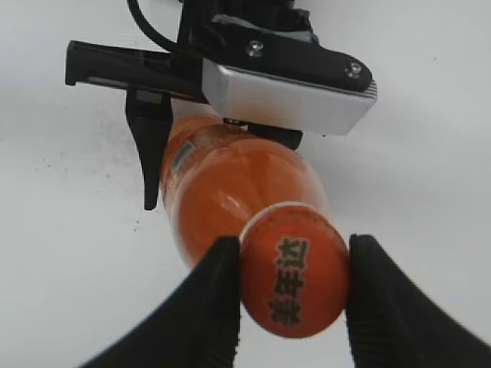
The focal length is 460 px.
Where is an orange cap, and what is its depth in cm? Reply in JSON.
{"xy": [293, 253], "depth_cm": 10.8}
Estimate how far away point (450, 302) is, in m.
0.421
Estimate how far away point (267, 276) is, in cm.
10.8
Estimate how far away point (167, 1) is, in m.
0.317
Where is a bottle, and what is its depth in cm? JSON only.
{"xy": [235, 168], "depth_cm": 15.5}
